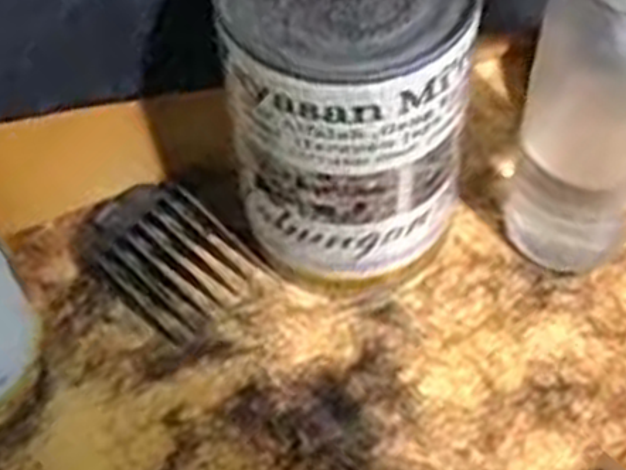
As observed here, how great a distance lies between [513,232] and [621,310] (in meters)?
0.052

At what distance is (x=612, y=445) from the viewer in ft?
1.354

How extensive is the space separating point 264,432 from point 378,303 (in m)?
0.069

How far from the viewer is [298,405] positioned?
16.49 inches

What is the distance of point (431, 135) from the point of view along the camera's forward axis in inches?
14.51

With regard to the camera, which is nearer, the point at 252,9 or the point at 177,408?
the point at 252,9

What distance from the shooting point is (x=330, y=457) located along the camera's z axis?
1.342ft

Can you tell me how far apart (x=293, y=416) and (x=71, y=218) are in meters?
0.131

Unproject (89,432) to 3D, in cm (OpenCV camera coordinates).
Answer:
(-8.3, 7.3, 41.7)

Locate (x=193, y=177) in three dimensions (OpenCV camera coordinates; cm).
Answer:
(-5.1, -2.4, 47.1)

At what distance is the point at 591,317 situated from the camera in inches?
17.26

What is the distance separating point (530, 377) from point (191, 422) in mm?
130

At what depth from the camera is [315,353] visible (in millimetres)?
431

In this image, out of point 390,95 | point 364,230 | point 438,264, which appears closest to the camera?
point 390,95

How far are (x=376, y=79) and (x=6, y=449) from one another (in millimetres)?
199

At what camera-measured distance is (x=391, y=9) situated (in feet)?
1.133

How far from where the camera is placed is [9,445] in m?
0.415

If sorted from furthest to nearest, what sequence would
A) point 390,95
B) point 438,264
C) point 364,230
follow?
1. point 438,264
2. point 364,230
3. point 390,95

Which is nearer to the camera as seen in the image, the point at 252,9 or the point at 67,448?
the point at 252,9

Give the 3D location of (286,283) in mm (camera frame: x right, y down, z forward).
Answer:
(-10, 20, 447)

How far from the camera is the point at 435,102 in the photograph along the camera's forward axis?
353 millimetres

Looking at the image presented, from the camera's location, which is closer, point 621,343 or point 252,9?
point 252,9

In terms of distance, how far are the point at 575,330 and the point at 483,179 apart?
8.0 cm
